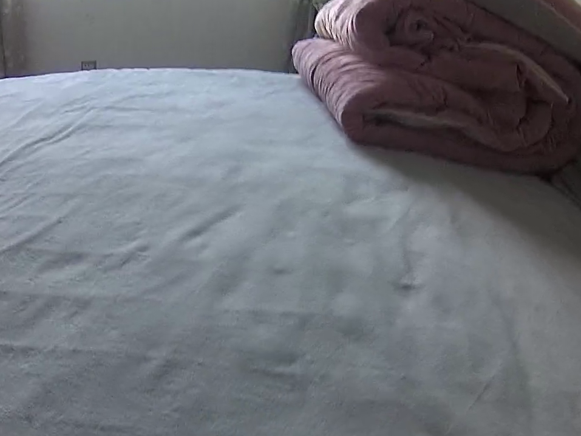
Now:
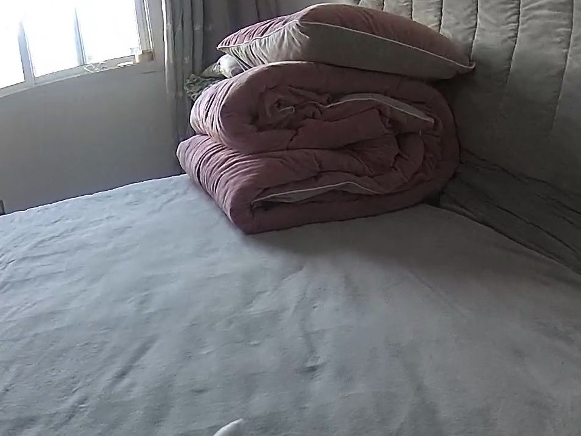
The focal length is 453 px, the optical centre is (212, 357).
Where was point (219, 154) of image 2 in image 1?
[341, 58]
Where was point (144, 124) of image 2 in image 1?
[260, 22]
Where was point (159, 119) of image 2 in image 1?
[277, 21]
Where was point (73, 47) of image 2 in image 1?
out of view
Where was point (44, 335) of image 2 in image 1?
[115, 178]
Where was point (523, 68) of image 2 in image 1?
out of view
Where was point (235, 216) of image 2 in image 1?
[346, 120]
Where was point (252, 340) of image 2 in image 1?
[346, 238]
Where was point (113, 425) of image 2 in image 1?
[172, 282]
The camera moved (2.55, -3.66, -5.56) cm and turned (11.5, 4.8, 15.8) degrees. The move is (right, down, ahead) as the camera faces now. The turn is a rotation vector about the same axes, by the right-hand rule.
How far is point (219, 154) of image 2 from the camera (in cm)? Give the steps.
Match in image 1: (341, 58)
Lens distortion: too large to triangulate
Depth by eye ≈ 88.1 cm
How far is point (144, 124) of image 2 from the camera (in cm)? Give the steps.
Match in image 1: (260, 22)
Lens distortion: too large to triangulate
Depth by eye ≈ 212.6 cm
